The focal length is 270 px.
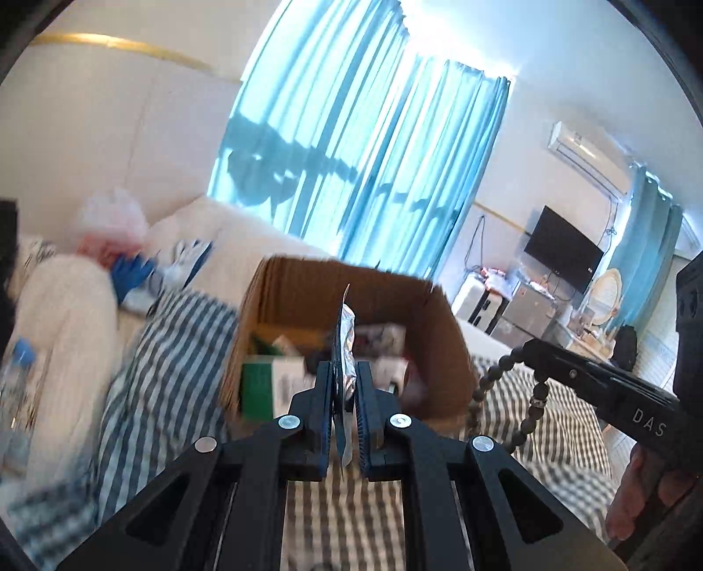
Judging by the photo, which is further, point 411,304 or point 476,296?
point 476,296

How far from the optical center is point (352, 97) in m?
1.200

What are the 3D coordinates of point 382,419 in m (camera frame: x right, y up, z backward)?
(0.013, -0.039, -0.082)

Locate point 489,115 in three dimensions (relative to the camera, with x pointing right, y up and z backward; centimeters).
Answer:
(114.8, 143.6, -152.0)

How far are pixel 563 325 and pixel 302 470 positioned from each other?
90.91 inches

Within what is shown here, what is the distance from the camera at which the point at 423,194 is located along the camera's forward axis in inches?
76.36

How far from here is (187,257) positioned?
497 mm

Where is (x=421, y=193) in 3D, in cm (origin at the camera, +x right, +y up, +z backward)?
(61.5, 82.8, -193.8)

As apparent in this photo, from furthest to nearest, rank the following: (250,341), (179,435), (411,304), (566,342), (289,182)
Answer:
(566,342), (289,182), (411,304), (250,341), (179,435)

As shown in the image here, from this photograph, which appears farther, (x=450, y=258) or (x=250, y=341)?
(x=450, y=258)

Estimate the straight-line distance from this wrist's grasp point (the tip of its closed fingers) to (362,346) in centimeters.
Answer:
23.4

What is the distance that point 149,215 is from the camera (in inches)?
23.66

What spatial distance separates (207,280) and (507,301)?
174.0cm

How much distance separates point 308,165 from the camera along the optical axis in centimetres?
125.3

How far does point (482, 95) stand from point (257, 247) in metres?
2.123

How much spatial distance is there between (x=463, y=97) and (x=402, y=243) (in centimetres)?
134.4

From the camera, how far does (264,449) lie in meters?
0.065

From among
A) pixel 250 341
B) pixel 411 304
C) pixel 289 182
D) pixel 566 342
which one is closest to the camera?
pixel 250 341

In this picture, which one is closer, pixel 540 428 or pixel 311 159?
pixel 540 428

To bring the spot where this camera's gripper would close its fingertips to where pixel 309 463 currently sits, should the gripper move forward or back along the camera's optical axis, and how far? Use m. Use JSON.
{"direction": "back", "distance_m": 0.064}

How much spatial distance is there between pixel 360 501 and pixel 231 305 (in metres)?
0.363

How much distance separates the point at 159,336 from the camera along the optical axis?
326 millimetres

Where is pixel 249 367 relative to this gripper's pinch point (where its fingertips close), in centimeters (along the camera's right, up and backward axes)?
(-10.7, -4.5, -16.4)

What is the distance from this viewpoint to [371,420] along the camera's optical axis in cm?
8.0

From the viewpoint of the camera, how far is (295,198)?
4.251 ft

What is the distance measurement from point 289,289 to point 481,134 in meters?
2.112

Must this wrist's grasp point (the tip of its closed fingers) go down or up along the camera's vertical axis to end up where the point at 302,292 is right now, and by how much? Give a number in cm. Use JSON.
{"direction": "up", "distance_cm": 4.5}
